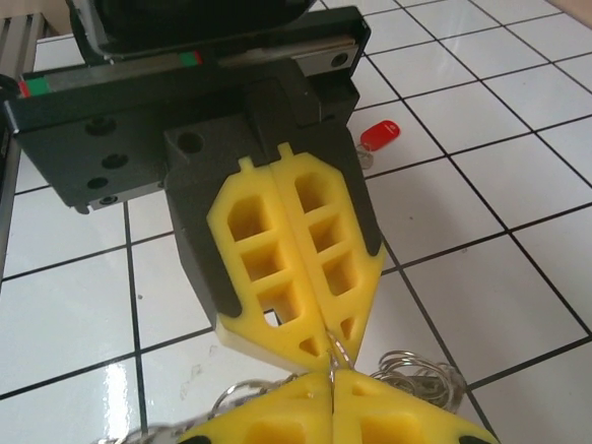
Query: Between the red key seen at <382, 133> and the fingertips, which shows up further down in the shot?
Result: In the shot, the fingertips appear further down.
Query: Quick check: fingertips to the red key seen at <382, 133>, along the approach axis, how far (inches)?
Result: Something like 13.4 in.
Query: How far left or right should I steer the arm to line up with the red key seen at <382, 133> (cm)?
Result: Looks like 5.4 cm to the right.
